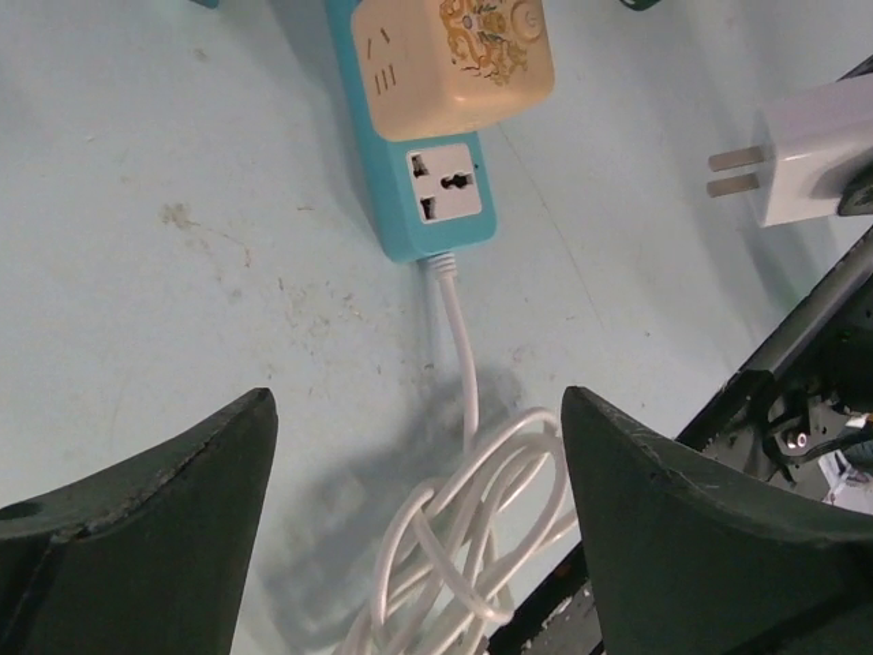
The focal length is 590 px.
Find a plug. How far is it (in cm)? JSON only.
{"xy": [835, 126], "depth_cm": 16.8}
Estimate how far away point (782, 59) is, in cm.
43.7
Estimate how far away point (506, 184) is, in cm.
32.5
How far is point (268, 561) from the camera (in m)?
0.27
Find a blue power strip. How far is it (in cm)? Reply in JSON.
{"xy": [413, 238], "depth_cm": 26.7}
